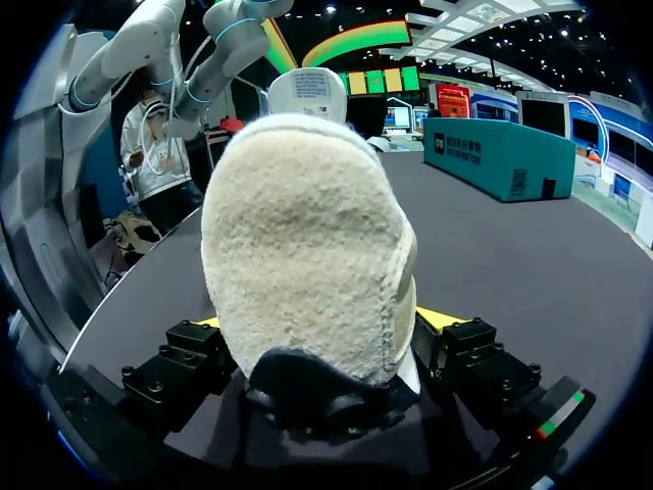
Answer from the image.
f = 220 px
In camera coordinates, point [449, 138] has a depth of 41.8 centimeters.
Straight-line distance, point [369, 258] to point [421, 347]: 7.3 centimeters.
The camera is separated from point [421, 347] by 9.1 centimeters.
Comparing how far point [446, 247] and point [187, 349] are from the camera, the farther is point [446, 247].
